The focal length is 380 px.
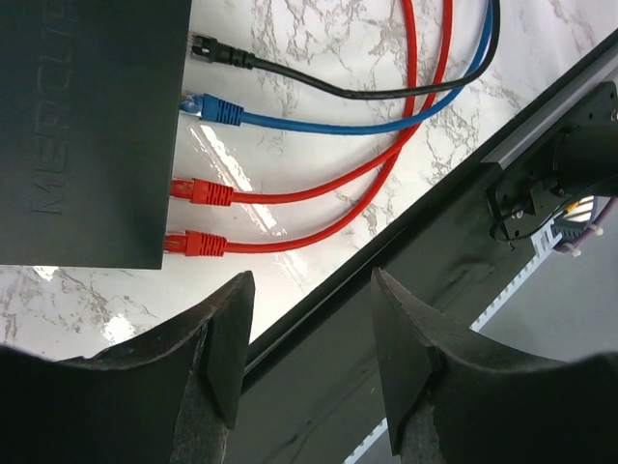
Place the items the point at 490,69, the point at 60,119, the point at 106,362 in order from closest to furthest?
the point at 106,362 < the point at 60,119 < the point at 490,69

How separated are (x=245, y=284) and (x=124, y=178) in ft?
0.293

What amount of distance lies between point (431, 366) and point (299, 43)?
21.2 centimetres

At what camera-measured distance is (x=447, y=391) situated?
0.218 ft

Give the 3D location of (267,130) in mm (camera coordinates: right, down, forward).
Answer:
(-28, -62, 230)

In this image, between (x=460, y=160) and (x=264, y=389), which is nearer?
(x=264, y=389)

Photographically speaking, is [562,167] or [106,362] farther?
[562,167]

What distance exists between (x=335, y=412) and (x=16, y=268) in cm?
22.8

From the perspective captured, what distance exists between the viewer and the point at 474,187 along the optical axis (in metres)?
0.321

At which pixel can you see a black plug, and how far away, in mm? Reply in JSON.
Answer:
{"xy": [217, 53], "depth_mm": 193}

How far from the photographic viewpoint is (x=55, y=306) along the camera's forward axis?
0.194m

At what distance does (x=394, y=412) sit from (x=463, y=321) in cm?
26.1

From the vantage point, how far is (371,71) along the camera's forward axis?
0.840 feet

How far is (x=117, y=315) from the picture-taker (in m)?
0.208

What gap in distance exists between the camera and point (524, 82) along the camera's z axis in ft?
1.092

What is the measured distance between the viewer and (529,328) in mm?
399

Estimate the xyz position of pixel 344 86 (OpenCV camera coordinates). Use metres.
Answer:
(0.019, -0.097, 0.248)

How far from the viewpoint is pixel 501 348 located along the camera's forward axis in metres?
0.077

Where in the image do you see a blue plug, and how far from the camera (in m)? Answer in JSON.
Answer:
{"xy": [214, 109], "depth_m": 0.197}
